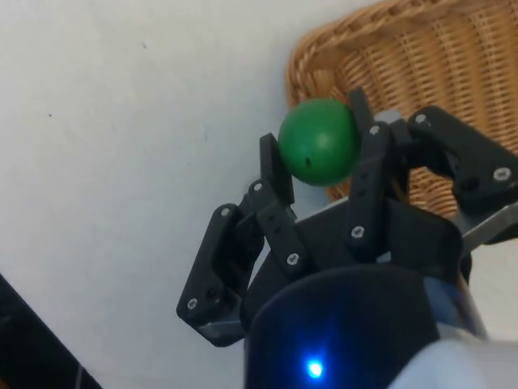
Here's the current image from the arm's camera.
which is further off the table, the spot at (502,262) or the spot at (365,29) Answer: spot at (365,29)
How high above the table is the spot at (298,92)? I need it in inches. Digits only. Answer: 2.5
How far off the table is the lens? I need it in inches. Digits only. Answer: 14.8
